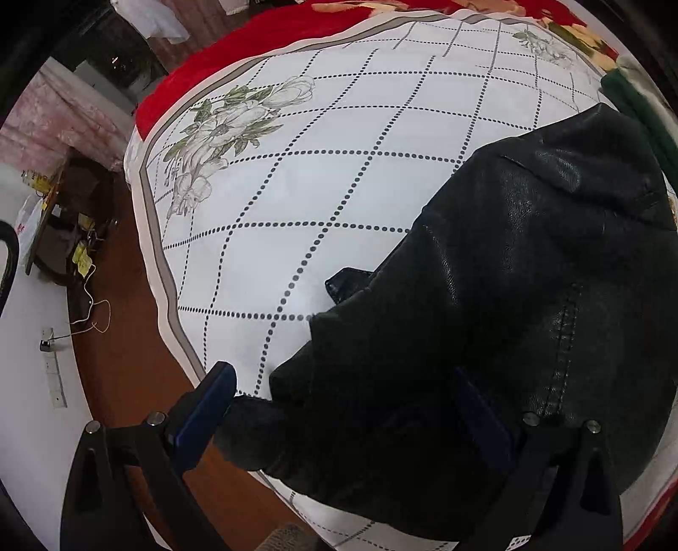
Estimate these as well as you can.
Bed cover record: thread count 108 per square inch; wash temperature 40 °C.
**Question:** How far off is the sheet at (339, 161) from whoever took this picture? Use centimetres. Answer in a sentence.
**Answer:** Relative to the camera, the sheet at (339, 161) sits at a depth of 15.6 centimetres.

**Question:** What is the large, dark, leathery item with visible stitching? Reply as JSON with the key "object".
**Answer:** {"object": "black leather jacket"}

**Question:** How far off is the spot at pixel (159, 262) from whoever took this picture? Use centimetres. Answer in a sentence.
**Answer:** The spot at pixel (159, 262) sits 20.6 centimetres from the camera.

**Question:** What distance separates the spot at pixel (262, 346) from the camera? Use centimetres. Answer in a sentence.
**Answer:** The distance between the camera and the spot at pixel (262, 346) comes out to 14.2 centimetres.

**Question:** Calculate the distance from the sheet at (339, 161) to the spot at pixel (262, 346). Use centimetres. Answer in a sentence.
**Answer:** The distance from the sheet at (339, 161) to the spot at pixel (262, 346) is 12.5 centimetres.

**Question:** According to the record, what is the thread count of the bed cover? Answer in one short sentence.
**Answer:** The bed cover's thread count is 108 per square inch.

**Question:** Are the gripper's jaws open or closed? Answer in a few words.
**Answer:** They are wide open.

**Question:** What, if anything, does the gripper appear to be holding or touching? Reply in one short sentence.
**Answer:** The gripper's jaws are at the black leathery garment, but it does not appear to be gripped between them.

